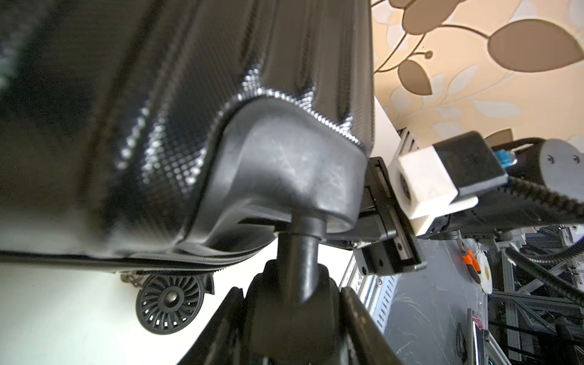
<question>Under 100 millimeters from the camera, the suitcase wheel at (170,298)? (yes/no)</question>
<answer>no</answer>
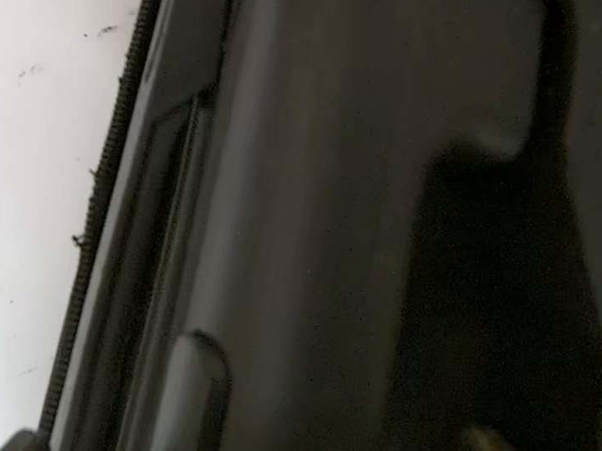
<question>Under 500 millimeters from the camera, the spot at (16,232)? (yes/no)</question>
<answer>yes</answer>
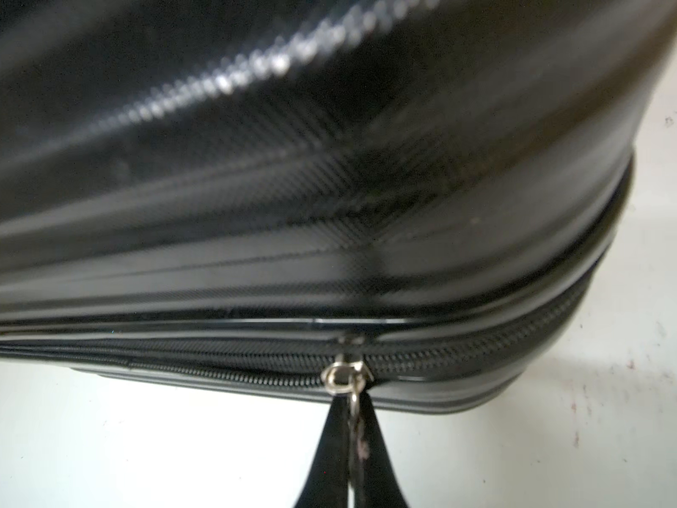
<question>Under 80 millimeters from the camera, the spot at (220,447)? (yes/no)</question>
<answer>no</answer>
